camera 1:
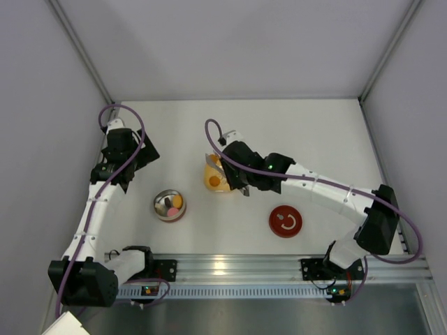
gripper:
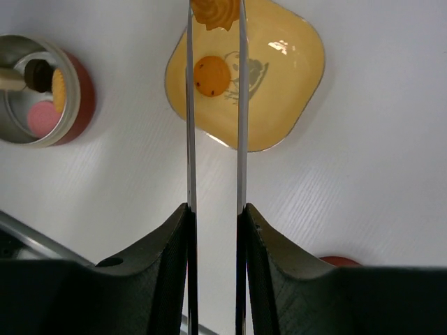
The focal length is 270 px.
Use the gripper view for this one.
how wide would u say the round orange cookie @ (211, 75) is about 1.5 inches
